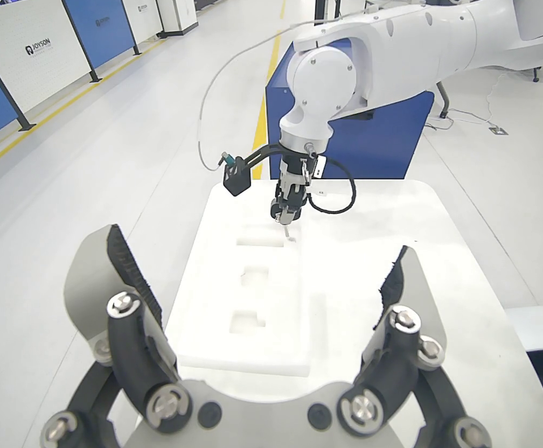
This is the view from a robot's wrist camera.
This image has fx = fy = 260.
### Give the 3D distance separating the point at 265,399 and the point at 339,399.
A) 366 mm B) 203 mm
A

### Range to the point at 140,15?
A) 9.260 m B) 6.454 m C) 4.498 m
C

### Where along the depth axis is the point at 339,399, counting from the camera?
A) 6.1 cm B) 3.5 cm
A

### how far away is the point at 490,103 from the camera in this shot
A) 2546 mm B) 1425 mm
A

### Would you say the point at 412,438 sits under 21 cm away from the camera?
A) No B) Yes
A

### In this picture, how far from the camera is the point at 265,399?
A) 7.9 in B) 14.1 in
B

